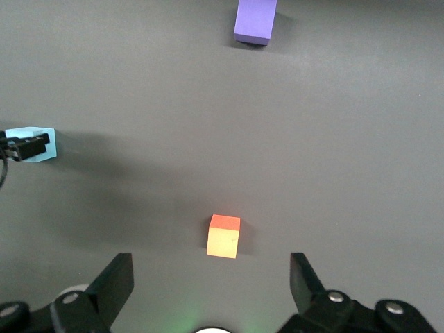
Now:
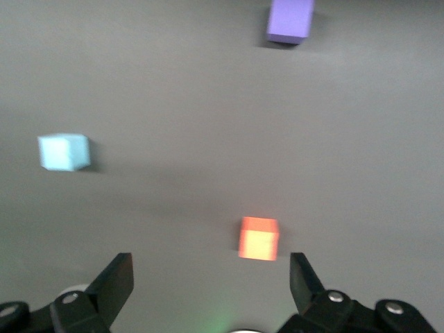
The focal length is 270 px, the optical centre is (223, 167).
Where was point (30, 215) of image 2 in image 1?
out of view
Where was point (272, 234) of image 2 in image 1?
[238, 233]
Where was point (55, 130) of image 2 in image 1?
[24, 121]
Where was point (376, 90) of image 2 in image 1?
[340, 93]
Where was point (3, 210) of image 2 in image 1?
out of view
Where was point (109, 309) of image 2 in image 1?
on the gripper
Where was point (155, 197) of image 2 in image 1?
[123, 192]
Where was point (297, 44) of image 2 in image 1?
[264, 45]
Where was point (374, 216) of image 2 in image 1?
[338, 217]
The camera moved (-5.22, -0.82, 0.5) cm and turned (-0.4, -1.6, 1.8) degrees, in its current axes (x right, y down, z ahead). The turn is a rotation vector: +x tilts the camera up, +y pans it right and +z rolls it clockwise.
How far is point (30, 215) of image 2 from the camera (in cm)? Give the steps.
Match in image 1: out of view, so can't triangulate
Depth: about 63.6 cm
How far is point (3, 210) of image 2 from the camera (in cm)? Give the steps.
Match in image 1: out of view, so can't triangulate
Depth: about 64.1 cm
